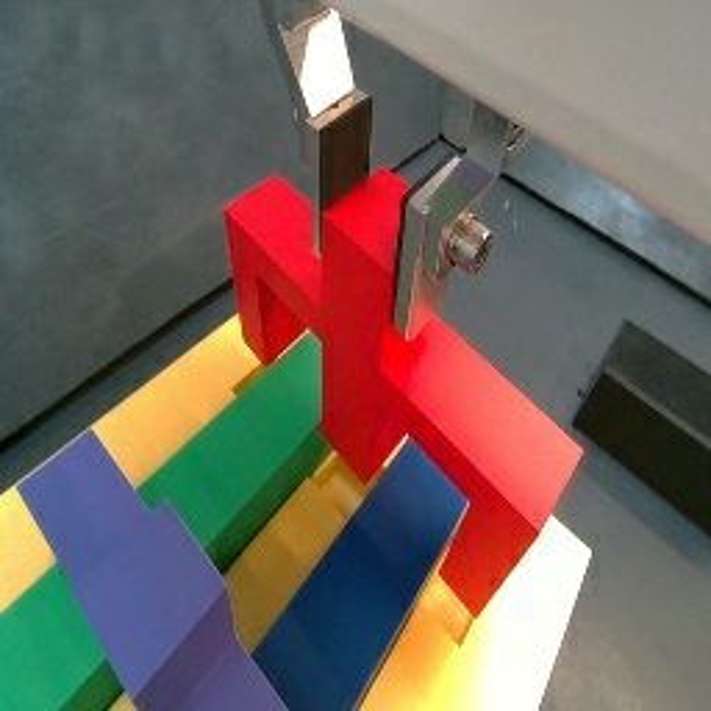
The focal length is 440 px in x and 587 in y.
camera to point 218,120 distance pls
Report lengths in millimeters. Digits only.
372
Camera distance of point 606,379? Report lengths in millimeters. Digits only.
310
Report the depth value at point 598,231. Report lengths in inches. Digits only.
19.7
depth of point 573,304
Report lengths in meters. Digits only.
0.431
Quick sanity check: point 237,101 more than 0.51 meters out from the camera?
No
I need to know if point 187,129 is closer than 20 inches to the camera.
Yes
